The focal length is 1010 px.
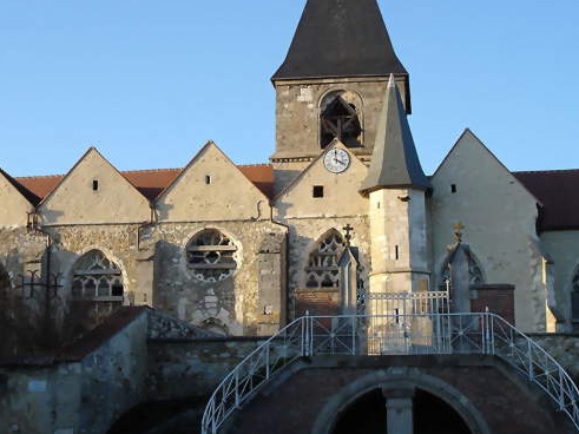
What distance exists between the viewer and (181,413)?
19029 millimetres

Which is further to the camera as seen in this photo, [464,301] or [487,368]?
[464,301]

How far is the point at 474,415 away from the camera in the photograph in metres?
16.8

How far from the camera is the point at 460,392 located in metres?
17.2

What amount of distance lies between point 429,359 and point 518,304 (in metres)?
12.1

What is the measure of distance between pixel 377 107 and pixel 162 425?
18.1m

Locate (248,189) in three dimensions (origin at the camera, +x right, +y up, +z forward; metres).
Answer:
(-1.27, 0.85, 30.94)

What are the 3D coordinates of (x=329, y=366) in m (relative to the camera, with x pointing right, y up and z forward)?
(0.71, -2.64, 17.82)

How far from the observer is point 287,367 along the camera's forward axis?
18.0 meters

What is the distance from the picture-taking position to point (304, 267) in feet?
97.8

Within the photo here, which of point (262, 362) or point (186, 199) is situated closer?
point (262, 362)

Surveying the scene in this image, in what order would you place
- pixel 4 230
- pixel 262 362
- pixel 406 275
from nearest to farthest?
pixel 262 362 < pixel 406 275 < pixel 4 230

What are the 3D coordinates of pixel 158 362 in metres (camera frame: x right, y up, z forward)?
(-2.69, -2.99, 20.72)

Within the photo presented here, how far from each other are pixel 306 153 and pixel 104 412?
56.0 ft

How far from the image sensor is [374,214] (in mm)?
28713

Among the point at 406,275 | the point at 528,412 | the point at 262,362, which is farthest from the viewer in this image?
the point at 406,275

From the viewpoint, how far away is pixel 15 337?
18338mm

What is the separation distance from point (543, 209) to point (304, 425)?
1609cm

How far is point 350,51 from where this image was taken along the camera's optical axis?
3538 centimetres

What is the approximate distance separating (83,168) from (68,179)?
59 cm

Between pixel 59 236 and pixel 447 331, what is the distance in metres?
16.4

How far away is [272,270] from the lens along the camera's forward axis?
29295mm

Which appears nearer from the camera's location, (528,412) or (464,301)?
(528,412)
